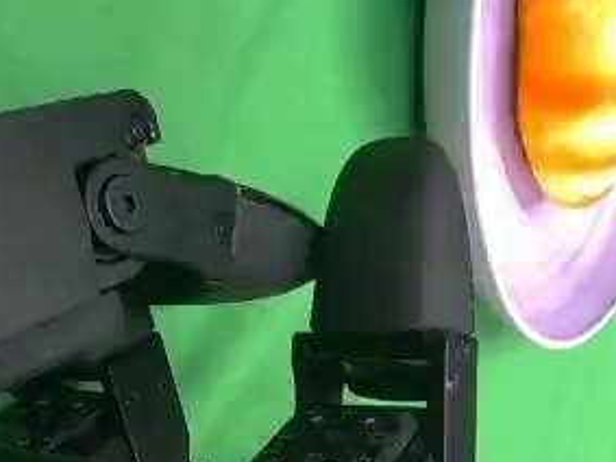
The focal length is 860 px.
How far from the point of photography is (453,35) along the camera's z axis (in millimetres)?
243

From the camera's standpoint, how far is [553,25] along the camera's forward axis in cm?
26.9

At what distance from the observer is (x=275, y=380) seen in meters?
0.235

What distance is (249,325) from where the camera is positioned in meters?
0.225

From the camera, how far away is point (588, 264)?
1.199 ft
